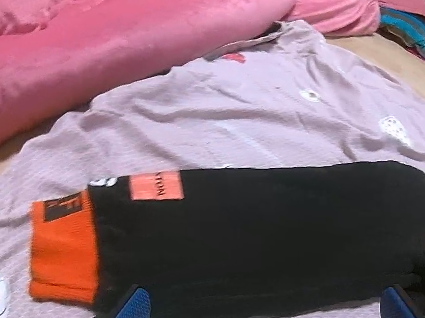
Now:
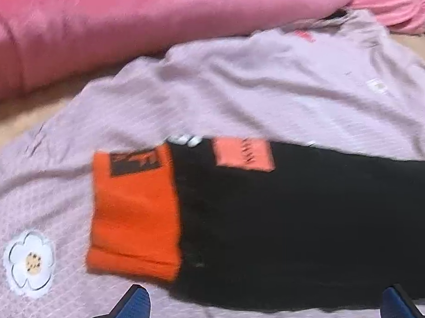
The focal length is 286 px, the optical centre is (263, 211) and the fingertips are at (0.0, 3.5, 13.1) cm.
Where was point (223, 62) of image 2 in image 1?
[143, 102]
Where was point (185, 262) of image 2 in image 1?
[101, 286]
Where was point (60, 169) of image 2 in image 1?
[8, 219]
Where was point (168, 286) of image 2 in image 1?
[91, 308]
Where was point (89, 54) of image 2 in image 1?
[27, 113]
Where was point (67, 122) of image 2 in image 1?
[11, 178]
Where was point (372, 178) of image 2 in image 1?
[292, 189]
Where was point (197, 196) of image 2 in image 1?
[114, 230]
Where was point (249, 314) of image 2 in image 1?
out of view
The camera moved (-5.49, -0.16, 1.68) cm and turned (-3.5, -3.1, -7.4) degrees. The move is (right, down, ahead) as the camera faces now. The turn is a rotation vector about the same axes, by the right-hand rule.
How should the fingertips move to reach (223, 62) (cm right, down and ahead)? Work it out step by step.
Match in image 1: (143, 102)
Lens distortion: too large to triangulate
Depth by eye ≈ 24.1 cm
Right of the camera ≈ -3.7 cm
Down from the camera ≈ -14.0 cm
Offset = (right, down, depth) - fingertips = (-3.7, -14.0, 24.1) - (0.0, 3.5, 13.1) = (-3.7, -17.5, 11.0) cm
If I closed now, would that point be between the fingertips? no
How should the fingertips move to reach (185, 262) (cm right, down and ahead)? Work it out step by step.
Match in image 1: (101, 286)
Lens distortion: too large to triangulate
Depth by eye ≈ 13.8 cm
Right of the camera = (x - centre x) * depth / focal length = (185 - 263) * 13.8 / 286 = -3.8 cm
Down from the camera = (y - centre y) * depth / focal length = (262 - 211) * 13.8 / 286 = 2.5 cm
Offset = (right, down, depth) - fingertips = (-3.8, 2.5, 13.8) - (0.0, 3.5, 13.1) = (-3.8, -1.0, 0.7) cm
If I closed now, would that point be between the fingertips? maybe
